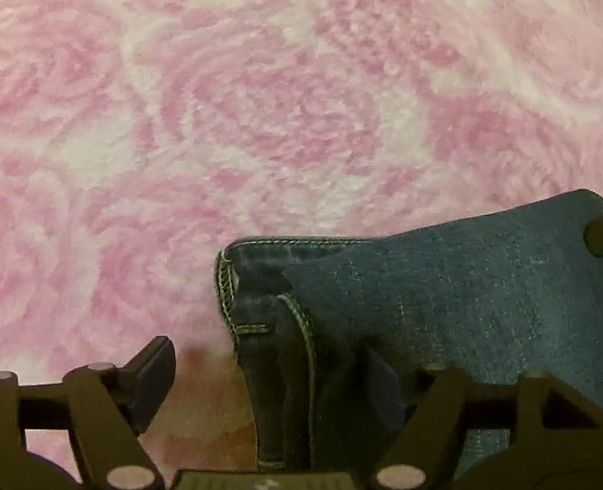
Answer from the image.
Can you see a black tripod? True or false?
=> false
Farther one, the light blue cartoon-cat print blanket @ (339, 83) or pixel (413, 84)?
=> I can't tell, because I don't see any light blue cartoon-cat print blanket.
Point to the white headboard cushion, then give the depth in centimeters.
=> I don't see the white headboard cushion anywhere in the frame.
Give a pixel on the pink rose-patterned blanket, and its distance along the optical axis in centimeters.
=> (152, 88), 21.8 centimetres
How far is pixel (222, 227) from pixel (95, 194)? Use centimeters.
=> Somewhere around 6.4 centimetres.
